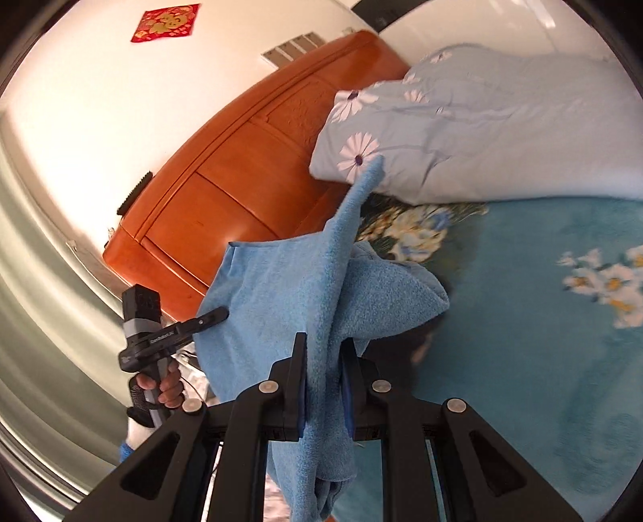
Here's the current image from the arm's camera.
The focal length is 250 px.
Point 495,214 to point 123,188, how far? (in inches) Answer in a sentence.
=> That's roughly 44.1 inches.
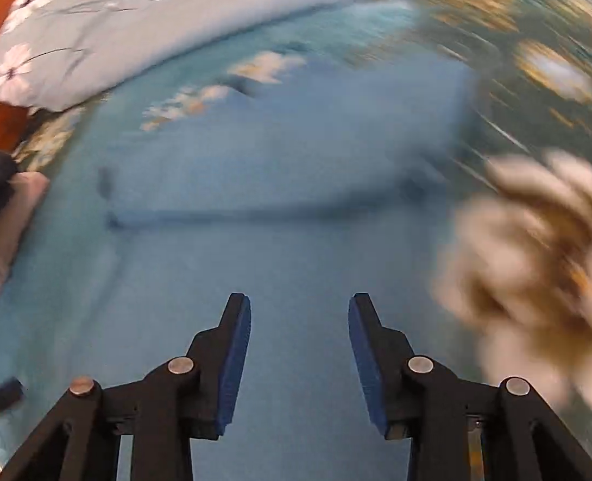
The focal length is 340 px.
Point 143,311 to point 71,140, how far? (in inches) Answer in a sentence.
=> That's roughly 18.7 inches.
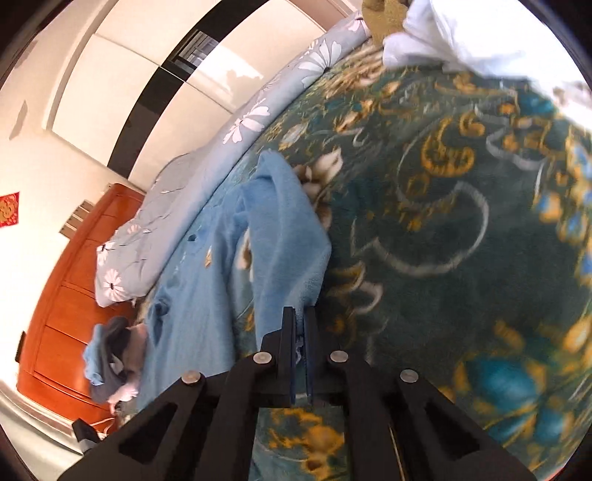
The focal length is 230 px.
Point 444,273 to point 115,170, how far? (in inches) Answer in a sentence.
=> That's roughly 97.1 inches.
